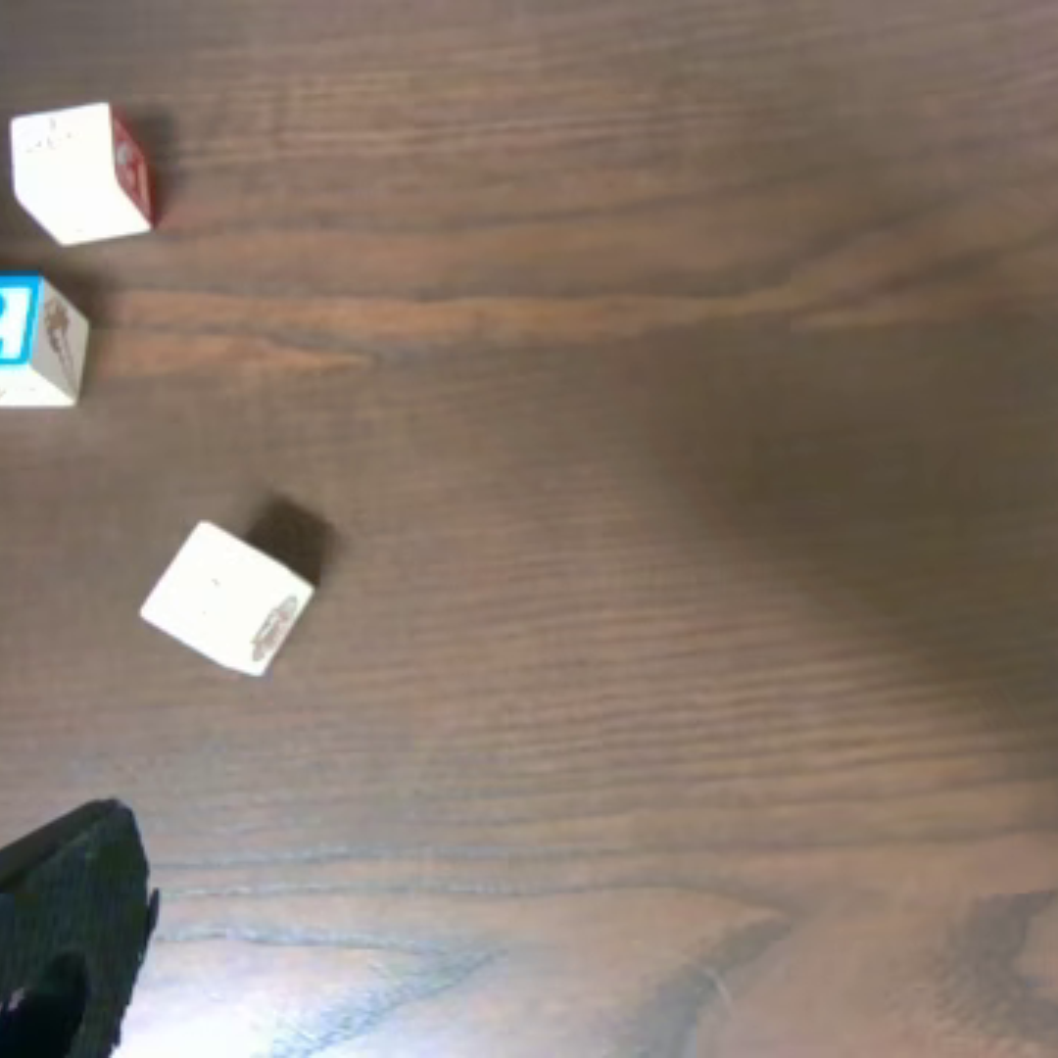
Input: what is distance of the cream cube at x=227, y=598 to the camera
Answer in metres. No need to be exact.
Output: 0.26m from the camera.
Input: gripper aperture needed for the cream cube at x=227, y=598? Answer in metres. No need to be exact.
Output: 0.04m wide.
